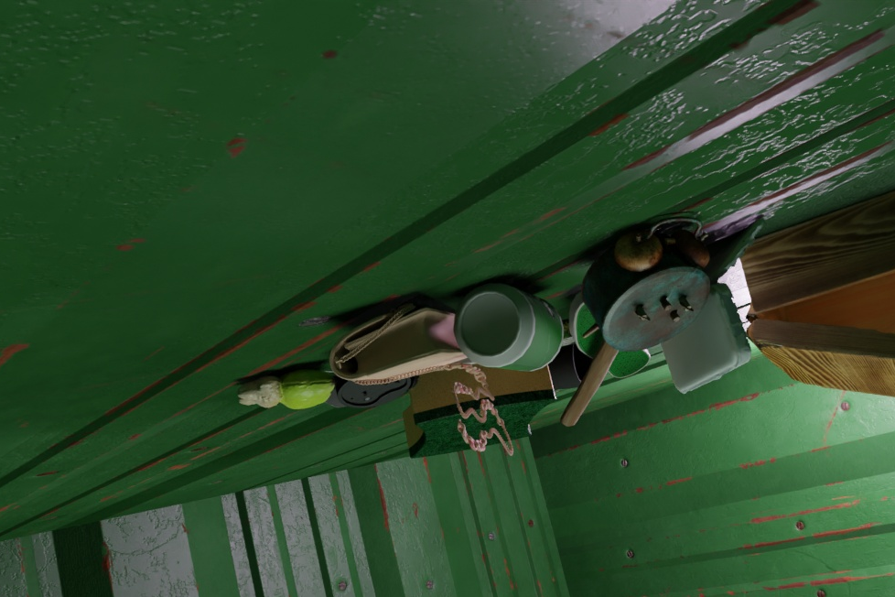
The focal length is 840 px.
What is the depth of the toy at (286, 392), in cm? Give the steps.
Opposite edges: (238, 401), (334, 383)
True size ≈ 12.2 cm
Apparent size = √((334 - 238)² + (401 - 383)²) = 98 px
Depth = focal length × true size / apparent size = 840 × 12.2 / 98 = 104.6 cm
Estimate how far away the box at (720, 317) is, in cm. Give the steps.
Opposite edges: (761, 219), (681, 393)
True size ≈ 22.0 cm
Apparent size = √((761 - 681)² + (393 - 219)²) = 192 px
Depth = focal length × true size / apparent size = 840 × 22.0 / 192 = 96.2 cm
